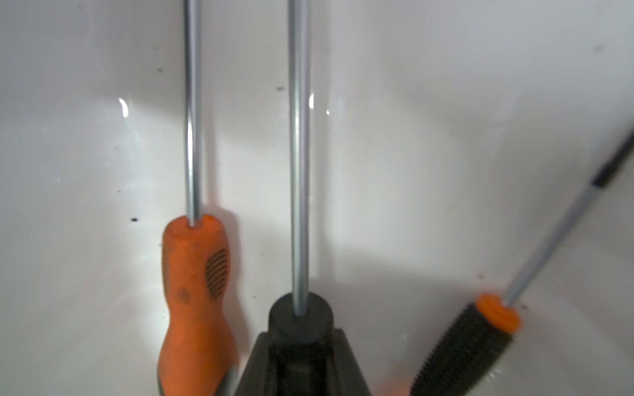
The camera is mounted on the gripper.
Input: Quick one: depth of the spot at pixel (x=188, y=41)? In centimeters, please. Tell me briefly.
Output: 6.8 cm from the camera.
Input: Roughly how far is the storage box @ (x=47, y=86) from the screwdriver @ (x=299, y=193) in the actual scene? In centimeters, please. Answer in a sentence.
Output: I get 6.9 cm.
Input: distance from camera to the storage box @ (x=47, y=86)? In centimeters, please. Answer in a sentence.
Output: I'd say 6.2 cm.
Input: Please report the distance between the lens and the screwdriver @ (x=299, y=193). In centimeters, please. Answer in a sentence.
Output: It's 7.3 cm away.
Input: distance camera the spot at pixel (x=65, y=176)
In centimeters, please. Tell me briefly.
Output: 7.1 cm.
Input: What's the depth to the spot at pixel (x=472, y=355)? In centimeters, please. Answer in a sentence.
Output: Its depth is about 8.4 cm.
